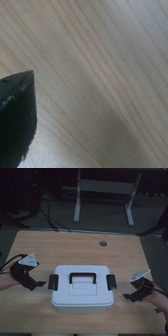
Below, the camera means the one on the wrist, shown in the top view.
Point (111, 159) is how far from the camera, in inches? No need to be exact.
6 inches.
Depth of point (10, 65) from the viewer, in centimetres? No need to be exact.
16 centimetres.
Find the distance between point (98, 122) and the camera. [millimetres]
153 millimetres.
